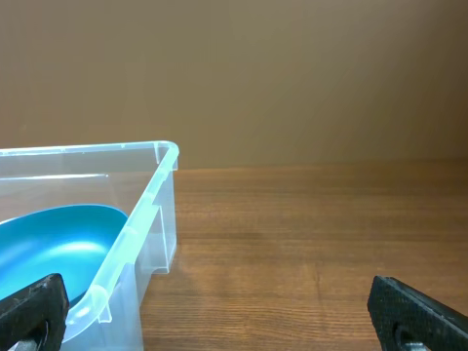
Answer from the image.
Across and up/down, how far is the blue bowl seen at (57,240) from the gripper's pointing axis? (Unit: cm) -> left 20.3 centimeters / down 15.6 centimeters
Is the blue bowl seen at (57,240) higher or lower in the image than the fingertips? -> higher
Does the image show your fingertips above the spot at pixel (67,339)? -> yes
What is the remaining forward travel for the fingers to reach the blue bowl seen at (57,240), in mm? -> ~235 millimeters
